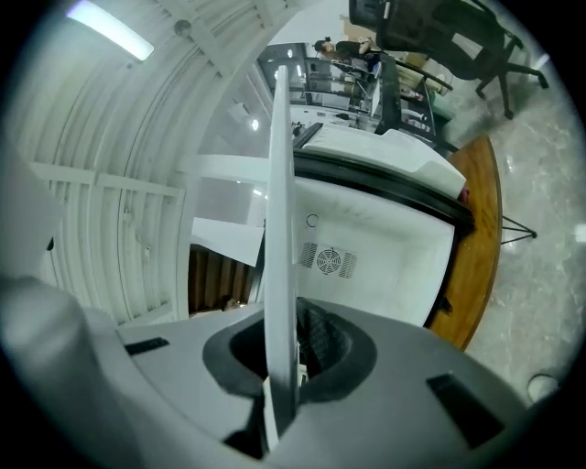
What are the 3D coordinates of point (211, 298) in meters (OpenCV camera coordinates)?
(-1.571, 1.290, 2.308)

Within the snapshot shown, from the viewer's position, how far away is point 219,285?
2398mm

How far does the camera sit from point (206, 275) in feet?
7.146

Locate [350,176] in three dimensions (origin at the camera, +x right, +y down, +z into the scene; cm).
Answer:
(11.5, -11.0, 25.2)

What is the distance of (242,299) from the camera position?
2.832 metres

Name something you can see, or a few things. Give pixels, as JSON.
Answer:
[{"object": "fridge", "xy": [367, 247]}, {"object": "shelf", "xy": [281, 211]}]

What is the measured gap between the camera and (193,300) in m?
2.040

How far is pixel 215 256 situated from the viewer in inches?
88.44

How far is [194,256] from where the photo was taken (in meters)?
1.962

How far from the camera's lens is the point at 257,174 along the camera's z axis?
1148 millimetres

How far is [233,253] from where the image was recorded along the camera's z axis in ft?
5.170
